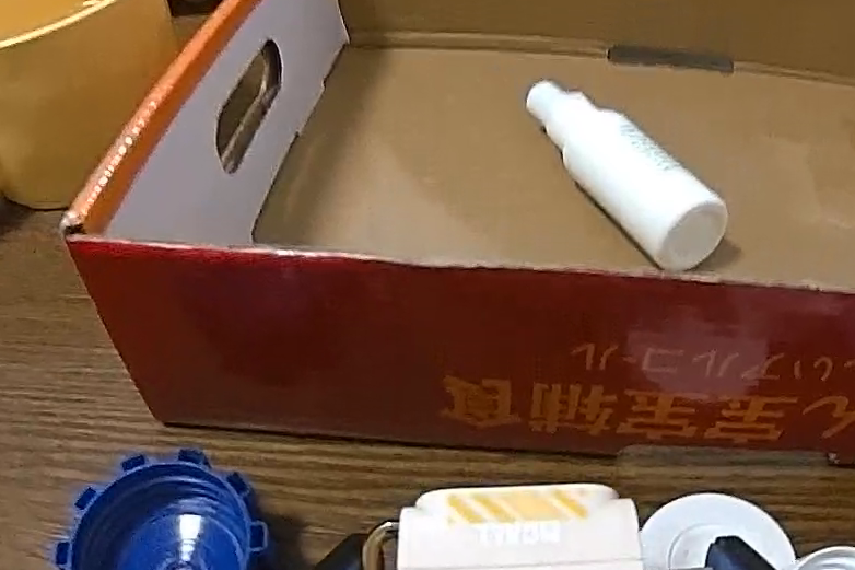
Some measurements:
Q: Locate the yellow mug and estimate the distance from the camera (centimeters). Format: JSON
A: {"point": [49, 69], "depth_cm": 23.7}
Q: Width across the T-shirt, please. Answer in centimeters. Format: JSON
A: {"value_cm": null}
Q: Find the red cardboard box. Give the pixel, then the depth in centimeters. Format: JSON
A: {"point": [660, 377], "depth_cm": 18.6}
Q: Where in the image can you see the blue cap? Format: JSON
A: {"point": [162, 555]}
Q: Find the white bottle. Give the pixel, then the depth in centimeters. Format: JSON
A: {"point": [629, 169], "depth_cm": 25.9}
